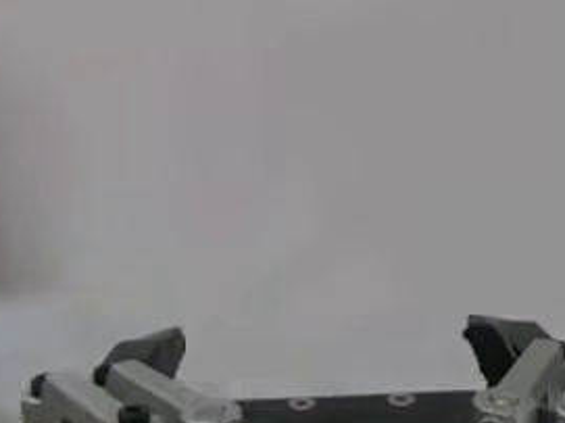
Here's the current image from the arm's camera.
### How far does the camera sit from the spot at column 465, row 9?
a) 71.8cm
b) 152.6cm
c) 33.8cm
c) 33.8cm

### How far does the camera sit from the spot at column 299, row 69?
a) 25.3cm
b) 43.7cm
b) 43.7cm

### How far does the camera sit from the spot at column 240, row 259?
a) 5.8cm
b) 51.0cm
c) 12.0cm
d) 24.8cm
b) 51.0cm

